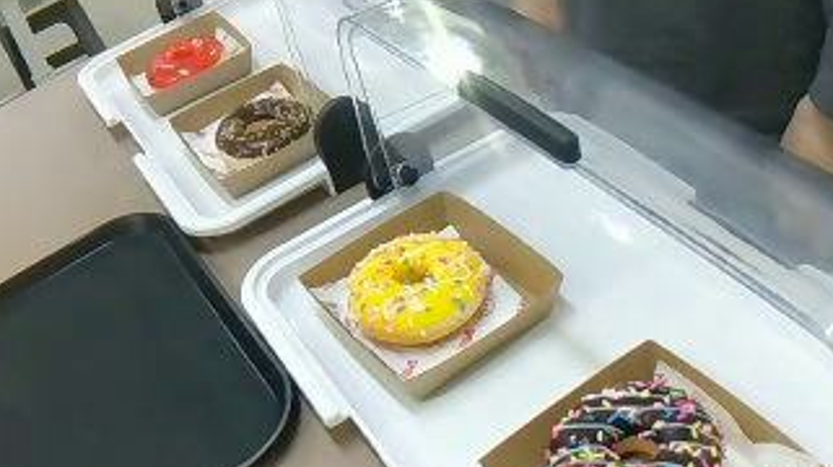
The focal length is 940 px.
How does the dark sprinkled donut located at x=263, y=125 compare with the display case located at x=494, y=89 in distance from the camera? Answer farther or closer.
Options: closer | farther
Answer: farther
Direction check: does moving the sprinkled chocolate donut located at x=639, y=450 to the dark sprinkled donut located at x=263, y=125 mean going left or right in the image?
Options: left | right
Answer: left
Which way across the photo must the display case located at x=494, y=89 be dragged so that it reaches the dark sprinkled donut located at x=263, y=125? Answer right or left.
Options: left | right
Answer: left
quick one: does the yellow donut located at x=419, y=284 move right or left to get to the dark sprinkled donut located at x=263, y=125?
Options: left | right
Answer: left
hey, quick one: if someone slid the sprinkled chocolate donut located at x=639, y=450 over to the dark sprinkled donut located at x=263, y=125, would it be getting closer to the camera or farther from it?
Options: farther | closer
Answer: farther
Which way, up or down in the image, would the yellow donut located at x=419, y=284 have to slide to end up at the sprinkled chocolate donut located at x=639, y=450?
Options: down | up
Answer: down
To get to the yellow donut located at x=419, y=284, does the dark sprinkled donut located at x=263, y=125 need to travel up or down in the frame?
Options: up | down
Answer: down
